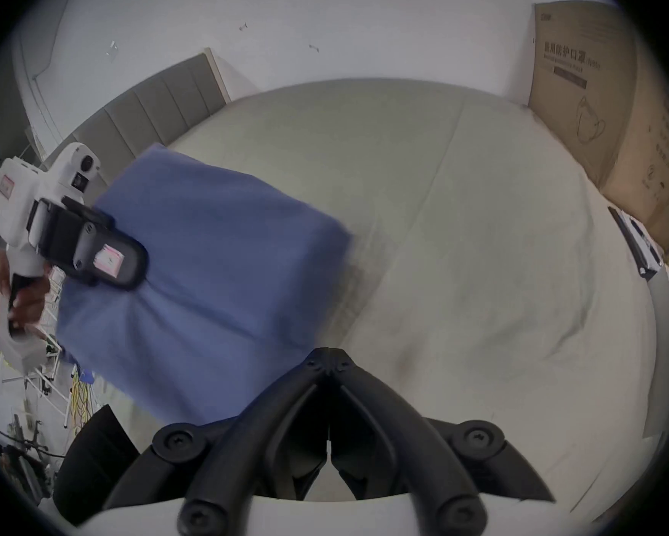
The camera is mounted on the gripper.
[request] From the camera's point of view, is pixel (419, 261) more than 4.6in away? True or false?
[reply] True.
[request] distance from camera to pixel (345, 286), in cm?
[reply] Approximately 18cm.
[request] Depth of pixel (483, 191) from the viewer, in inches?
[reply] Approximately 9in.
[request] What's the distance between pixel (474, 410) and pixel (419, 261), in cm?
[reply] Approximately 13cm.
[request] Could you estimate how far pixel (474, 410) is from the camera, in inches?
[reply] Approximately 4in.
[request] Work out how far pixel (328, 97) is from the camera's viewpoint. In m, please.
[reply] Approximately 0.51m.
